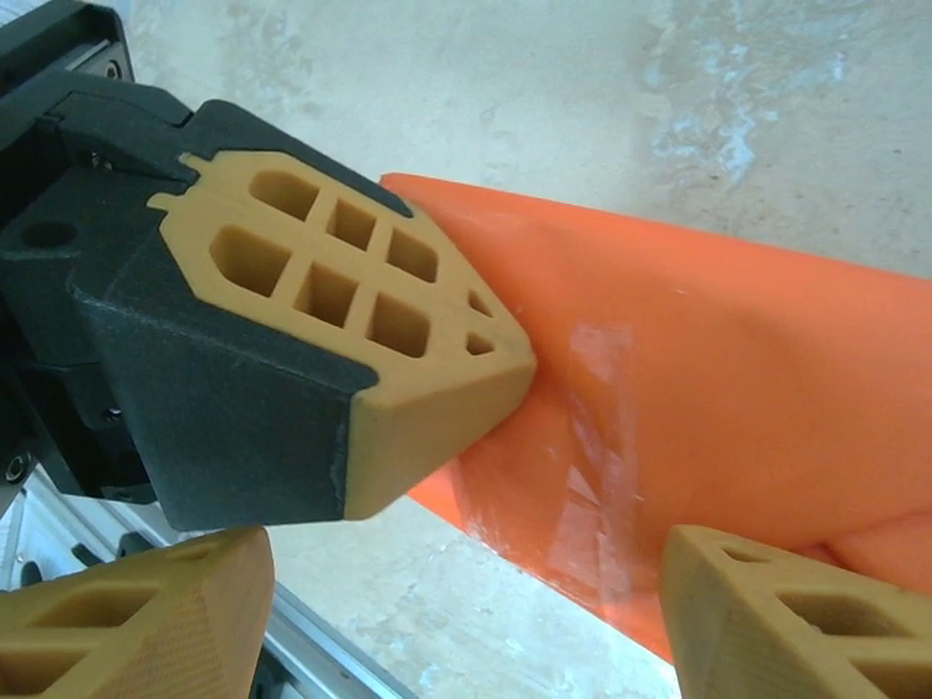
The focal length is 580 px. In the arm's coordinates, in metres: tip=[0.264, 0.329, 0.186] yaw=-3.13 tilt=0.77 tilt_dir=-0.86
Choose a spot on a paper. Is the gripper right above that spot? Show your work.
Paper: pixel (730, 379)
Where the gripper would land: (525, 528)
Error right in the picture ≈ 0.038 m
Error up in the picture ≈ 0.028 m
Picture right, in the arm's axes = (cos(yaw), sin(yaw)) = (cos(-3.13), sin(-3.13)) = (-1.000, -0.012)
Picture up, in the arm's axes = (-sin(yaw), cos(yaw)) = (0.012, -1.000)
Move = error right × picture right + error up × picture up = 0.038 × (-1.000, -0.012) + 0.028 × (0.012, -1.000) = (-0.038, -0.028) m
Target = tip + move = (0.264, 0.329) + (-0.038, -0.028) = (0.226, 0.301) m
Length of the move = √((-0.038)² + (-0.028)²) = 0.047 m
Lined up (within 0.02 m)? 0.047 ≥ 0.02, so no
